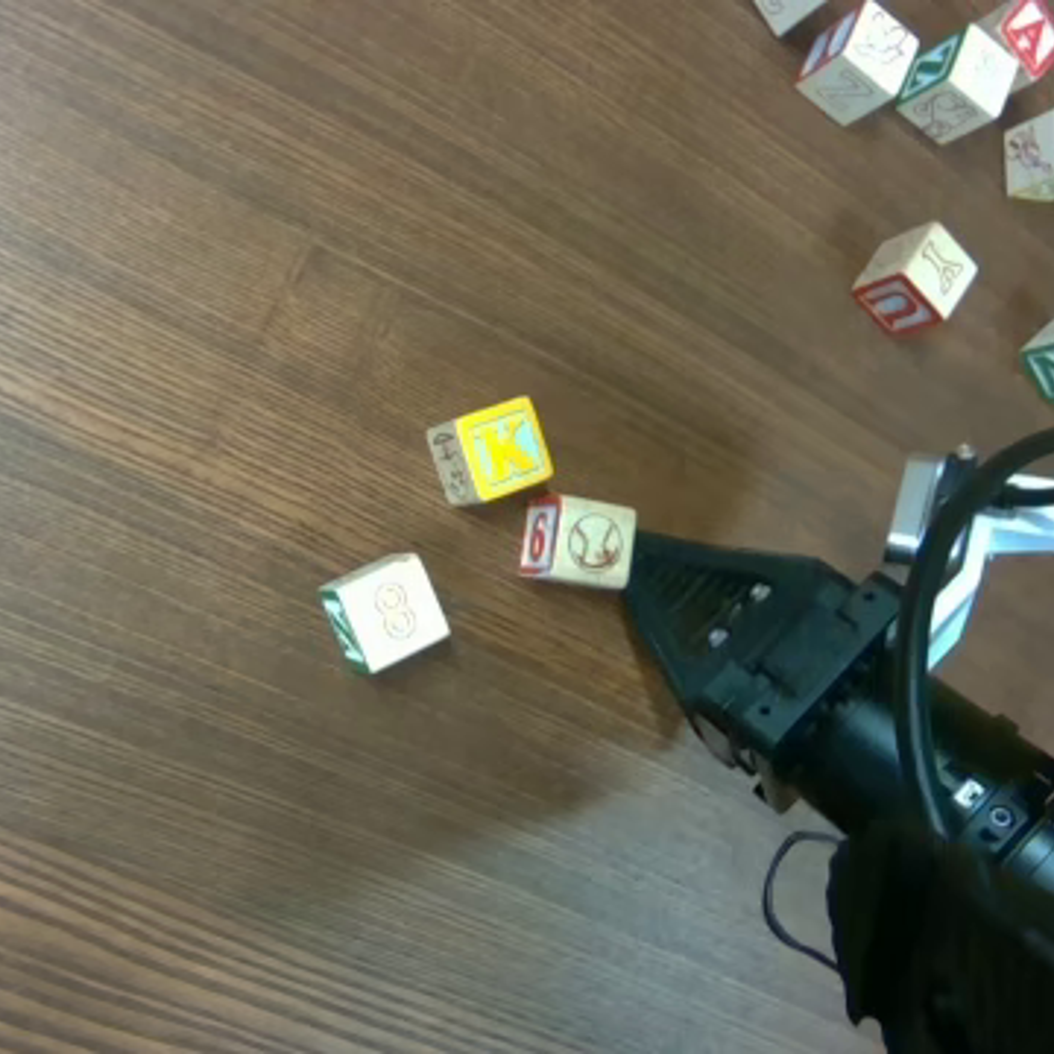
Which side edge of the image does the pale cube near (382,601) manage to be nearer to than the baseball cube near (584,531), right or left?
left
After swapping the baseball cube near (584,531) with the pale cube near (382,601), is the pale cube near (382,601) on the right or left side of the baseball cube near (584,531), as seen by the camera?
right
